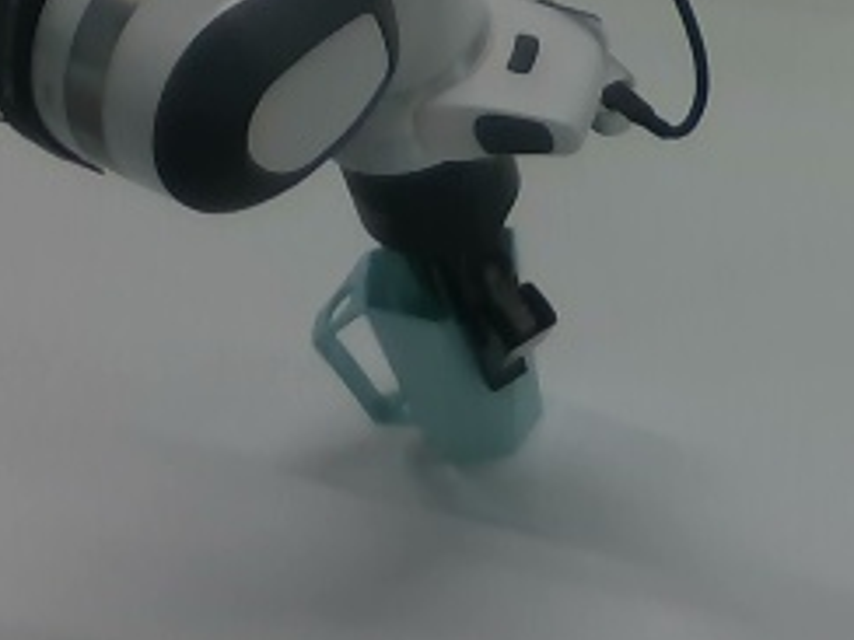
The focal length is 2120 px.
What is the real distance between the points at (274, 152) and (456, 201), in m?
0.149
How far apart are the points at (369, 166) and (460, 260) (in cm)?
7.7
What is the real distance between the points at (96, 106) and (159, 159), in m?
0.030
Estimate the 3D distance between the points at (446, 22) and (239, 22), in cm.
11.4
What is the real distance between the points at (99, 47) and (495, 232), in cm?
22.8
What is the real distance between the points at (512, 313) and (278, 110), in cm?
20.8
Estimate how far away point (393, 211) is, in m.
0.901
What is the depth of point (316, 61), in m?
0.761
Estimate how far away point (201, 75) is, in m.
0.737
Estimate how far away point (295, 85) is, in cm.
75.8
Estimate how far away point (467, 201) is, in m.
0.903
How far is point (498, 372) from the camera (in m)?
1.013
